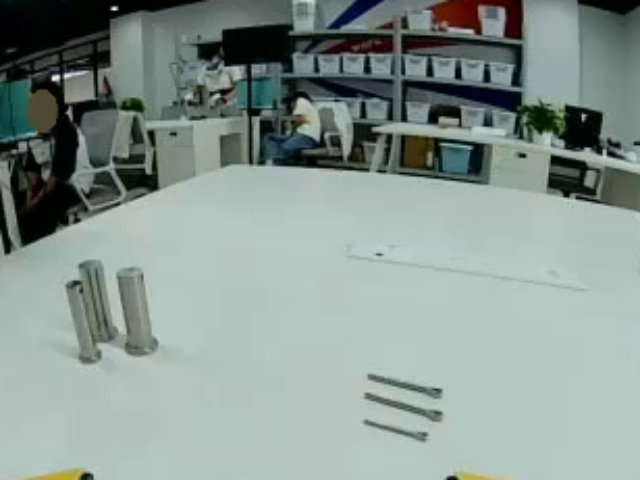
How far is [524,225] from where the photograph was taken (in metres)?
0.71

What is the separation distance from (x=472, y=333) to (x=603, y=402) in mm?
131

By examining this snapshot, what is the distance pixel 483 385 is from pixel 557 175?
12.852 ft

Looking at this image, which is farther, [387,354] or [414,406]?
[387,354]

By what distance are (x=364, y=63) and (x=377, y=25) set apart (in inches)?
28.55

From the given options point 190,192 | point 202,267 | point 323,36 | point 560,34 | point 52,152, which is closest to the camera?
point 202,267

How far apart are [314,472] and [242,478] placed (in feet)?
0.13

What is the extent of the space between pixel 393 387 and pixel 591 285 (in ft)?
1.13

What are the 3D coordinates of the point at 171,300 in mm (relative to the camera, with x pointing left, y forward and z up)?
(138, 393, -56)

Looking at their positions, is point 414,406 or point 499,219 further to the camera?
point 499,219

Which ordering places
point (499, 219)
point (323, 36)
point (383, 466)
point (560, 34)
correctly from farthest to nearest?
1. point (323, 36)
2. point (560, 34)
3. point (499, 219)
4. point (383, 466)

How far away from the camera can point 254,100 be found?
3887mm

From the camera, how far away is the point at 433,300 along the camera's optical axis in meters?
0.42

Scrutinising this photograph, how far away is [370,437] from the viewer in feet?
0.77

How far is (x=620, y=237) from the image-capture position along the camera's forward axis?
68.8cm

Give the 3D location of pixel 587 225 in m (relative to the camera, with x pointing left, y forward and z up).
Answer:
(-0.522, 0.743, 0.041)

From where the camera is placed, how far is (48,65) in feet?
17.25

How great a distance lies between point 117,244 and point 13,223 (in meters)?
1.83

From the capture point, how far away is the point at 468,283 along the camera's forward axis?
45.6 centimetres

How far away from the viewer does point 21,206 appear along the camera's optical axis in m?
2.03

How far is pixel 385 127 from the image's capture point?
3.31 m

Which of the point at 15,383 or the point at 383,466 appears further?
the point at 15,383

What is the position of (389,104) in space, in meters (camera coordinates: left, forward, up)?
(-0.863, 5.065, 1.609)
